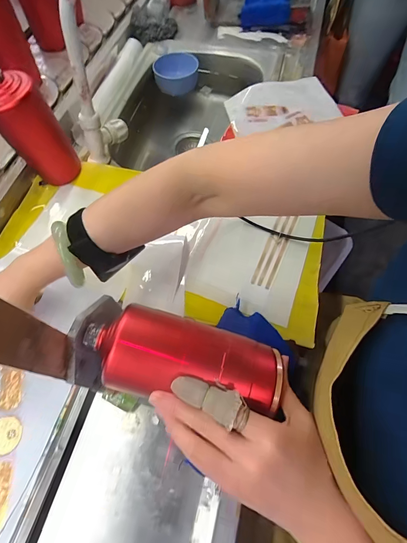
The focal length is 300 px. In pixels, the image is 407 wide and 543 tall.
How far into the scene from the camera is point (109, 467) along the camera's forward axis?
357mm

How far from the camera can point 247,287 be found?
0.441 m

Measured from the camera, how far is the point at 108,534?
33.2cm

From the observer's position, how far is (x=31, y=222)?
501 mm

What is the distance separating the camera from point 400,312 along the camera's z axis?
0.234m

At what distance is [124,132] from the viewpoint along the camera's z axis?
533 mm

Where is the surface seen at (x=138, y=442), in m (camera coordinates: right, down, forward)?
(-0.080, 0.201, 0.367)

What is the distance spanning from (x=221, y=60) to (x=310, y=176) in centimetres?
71.5

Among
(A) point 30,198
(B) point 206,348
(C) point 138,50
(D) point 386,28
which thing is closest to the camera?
(B) point 206,348

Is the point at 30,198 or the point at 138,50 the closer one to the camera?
the point at 30,198

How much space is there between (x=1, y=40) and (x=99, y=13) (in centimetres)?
33.4

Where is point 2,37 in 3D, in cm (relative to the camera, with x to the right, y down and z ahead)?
(-38.2, -44.5, 52.2)

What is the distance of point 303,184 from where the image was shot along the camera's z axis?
0.232 meters

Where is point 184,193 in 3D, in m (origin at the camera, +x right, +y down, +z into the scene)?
(-0.019, -0.074, 0.274)

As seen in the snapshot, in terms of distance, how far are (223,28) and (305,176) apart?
2.636 ft

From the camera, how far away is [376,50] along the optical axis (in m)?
0.929

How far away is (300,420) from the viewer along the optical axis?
0.290 m

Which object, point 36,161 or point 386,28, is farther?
point 386,28

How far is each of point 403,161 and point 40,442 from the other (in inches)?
17.99

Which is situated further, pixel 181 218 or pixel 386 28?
pixel 386 28

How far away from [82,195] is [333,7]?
35.38 inches

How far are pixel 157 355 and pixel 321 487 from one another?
168 millimetres

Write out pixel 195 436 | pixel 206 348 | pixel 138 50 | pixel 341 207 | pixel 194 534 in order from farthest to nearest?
pixel 138 50
pixel 194 534
pixel 206 348
pixel 195 436
pixel 341 207
